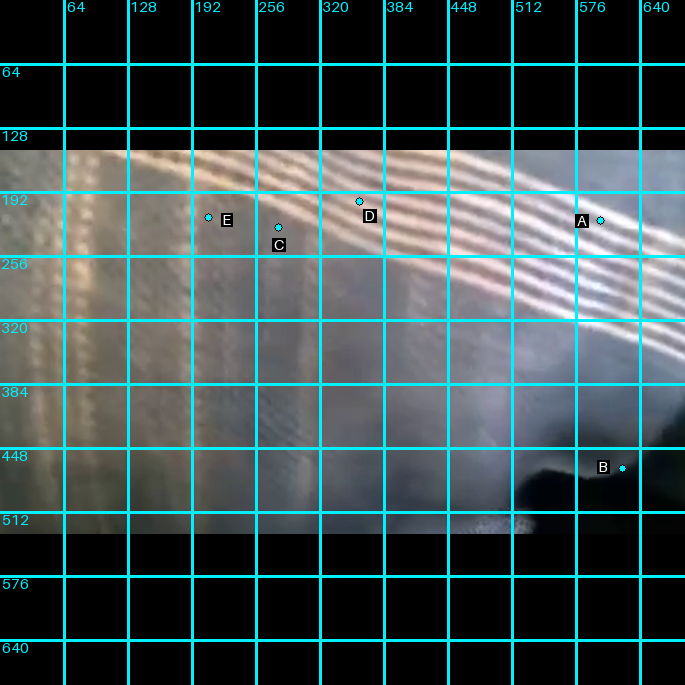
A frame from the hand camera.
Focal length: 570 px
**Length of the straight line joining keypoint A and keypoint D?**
2.9 centimeters

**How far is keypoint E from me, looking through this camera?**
6.7 centimeters

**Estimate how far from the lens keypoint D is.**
6.8 centimeters

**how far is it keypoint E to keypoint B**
6.5 centimeters

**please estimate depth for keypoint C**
6.8 centimeters

